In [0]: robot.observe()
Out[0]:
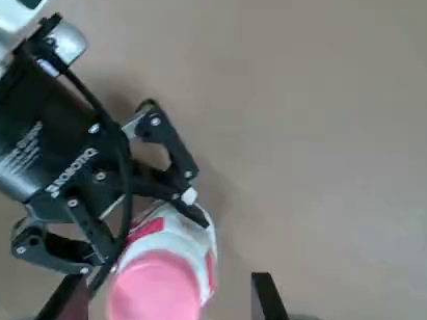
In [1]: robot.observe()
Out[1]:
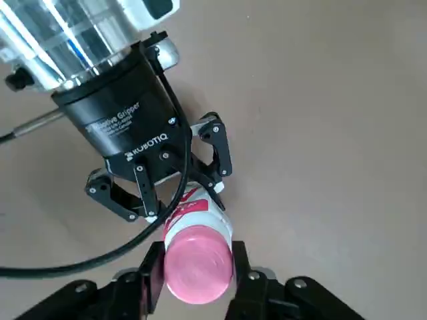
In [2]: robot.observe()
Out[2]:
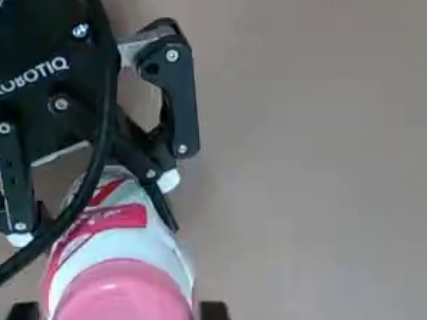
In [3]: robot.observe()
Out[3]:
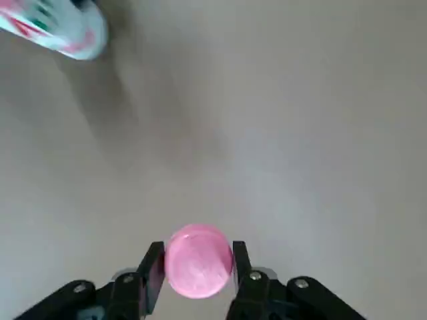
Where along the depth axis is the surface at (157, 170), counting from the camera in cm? 31.8
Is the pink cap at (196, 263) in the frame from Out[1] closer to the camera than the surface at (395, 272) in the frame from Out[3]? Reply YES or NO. YES
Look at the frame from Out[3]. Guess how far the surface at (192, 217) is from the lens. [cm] 32.9
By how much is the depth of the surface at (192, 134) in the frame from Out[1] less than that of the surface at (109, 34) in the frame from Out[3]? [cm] 10.0
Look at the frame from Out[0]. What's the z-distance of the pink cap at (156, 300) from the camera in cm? 15.1
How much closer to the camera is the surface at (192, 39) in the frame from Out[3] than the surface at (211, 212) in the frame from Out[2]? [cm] 5.5
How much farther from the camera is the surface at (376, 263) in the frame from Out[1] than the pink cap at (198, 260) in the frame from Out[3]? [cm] 20.3
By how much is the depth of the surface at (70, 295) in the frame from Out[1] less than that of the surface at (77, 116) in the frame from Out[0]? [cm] 10.5
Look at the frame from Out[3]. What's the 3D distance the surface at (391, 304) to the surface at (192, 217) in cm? 30.3
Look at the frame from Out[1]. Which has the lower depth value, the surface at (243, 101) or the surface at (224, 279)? surface at (224, 279)
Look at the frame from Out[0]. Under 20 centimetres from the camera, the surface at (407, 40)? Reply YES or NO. NO
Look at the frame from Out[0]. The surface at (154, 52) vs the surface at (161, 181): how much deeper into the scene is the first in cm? 12.7
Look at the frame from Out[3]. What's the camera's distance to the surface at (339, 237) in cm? 33.7
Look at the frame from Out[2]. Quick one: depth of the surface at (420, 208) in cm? 36.4
